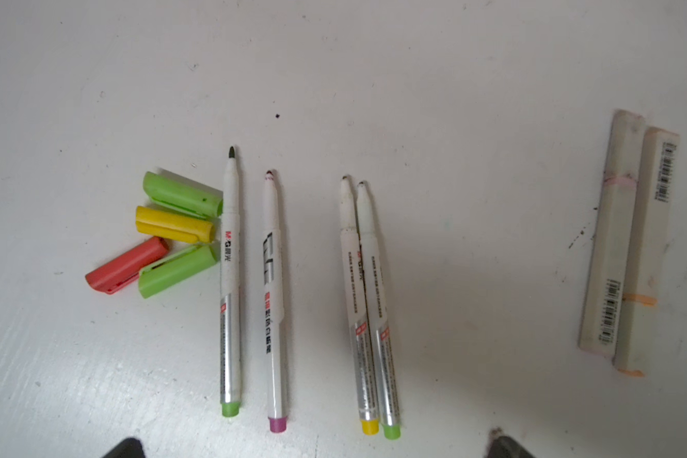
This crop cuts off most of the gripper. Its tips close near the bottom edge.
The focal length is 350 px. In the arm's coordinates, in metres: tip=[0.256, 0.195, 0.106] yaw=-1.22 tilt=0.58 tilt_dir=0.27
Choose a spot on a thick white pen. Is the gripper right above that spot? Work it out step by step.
Thick white pen: pixel (230, 388)
Where the gripper would land: (303, 377)
Offset right in the image ≈ -0.038 m
Offset up in the image ≈ -0.002 m
Image right, in the arm's axes = (cos(yaw), sin(yaw)) = (cos(-1.22), sin(-1.22)) = (0.344, -0.939)
Image up, in the arm's axes = (-sin(yaw), cos(yaw)) = (0.939, 0.344)
Move = offset right · image right + offset up · image up = -0.038 · (0.344, -0.939) + (-0.002) · (0.939, 0.344) = (-0.015, 0.035) m
Target = tip + move = (0.256, 0.195) + (-0.015, 0.035) = (0.241, 0.230) m
Distance to move = √((-0.015)² + 0.035²) = 0.038 m
Lined up (within 0.02 m)? 0.038 ≥ 0.02, so no
